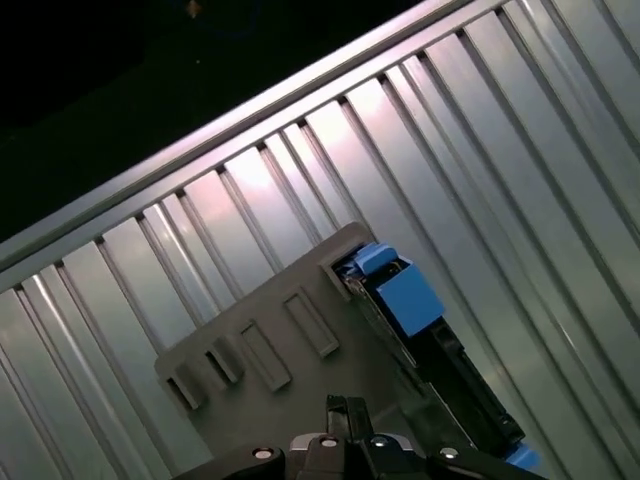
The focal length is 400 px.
**How far apart are the surface at column 437, row 54 and the surface at column 509, row 292 in real space, point to point (inches)?**
8.4

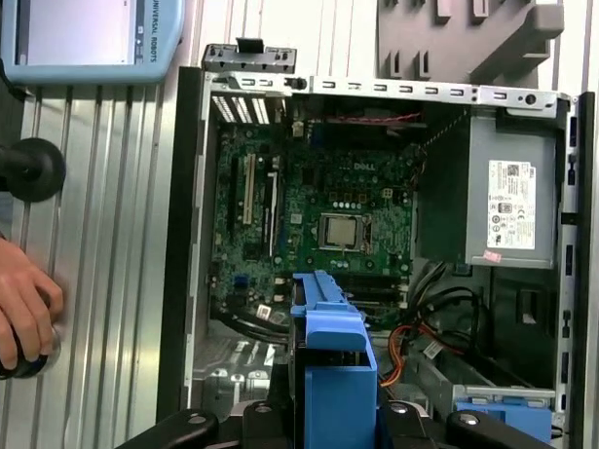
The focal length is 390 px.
**How far apart are the surface at column 91, row 245 and the surface at column 210, row 359 in real space, point to point (inches)?**
9.7

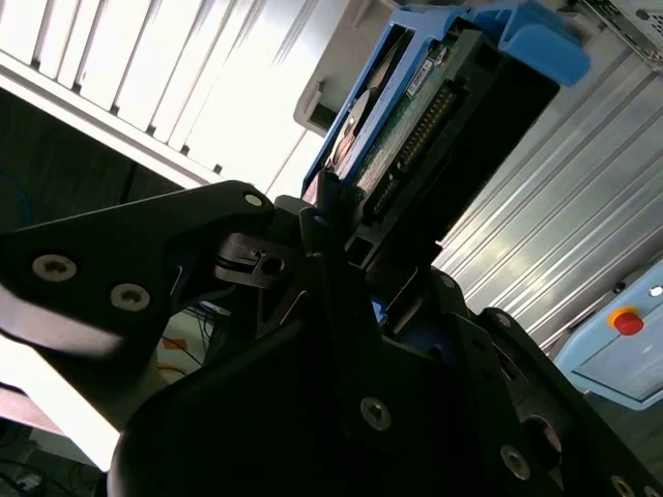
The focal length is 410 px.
**How far apart are the surface at column 483, row 36 and the surface at column 234, row 159 in real space, point to point (inches)?**
15.1

